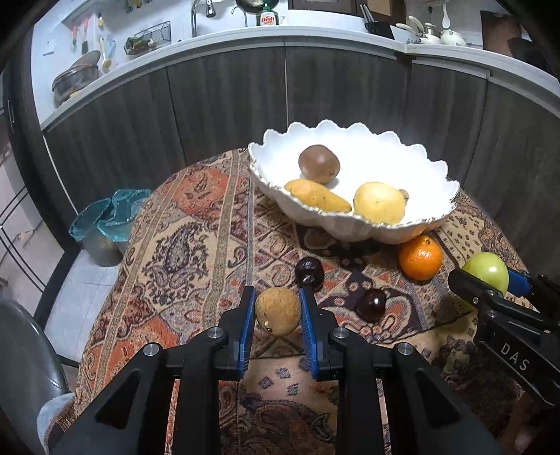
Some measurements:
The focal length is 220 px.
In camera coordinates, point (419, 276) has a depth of 17.2 centimetres.
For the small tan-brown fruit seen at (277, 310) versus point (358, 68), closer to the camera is the small tan-brown fruit seen at (277, 310).
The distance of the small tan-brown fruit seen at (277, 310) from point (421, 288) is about 16.4 centimetres.
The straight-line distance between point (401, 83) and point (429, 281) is 75.2 centimetres.
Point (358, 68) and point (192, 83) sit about 55.9 centimetres from each other.
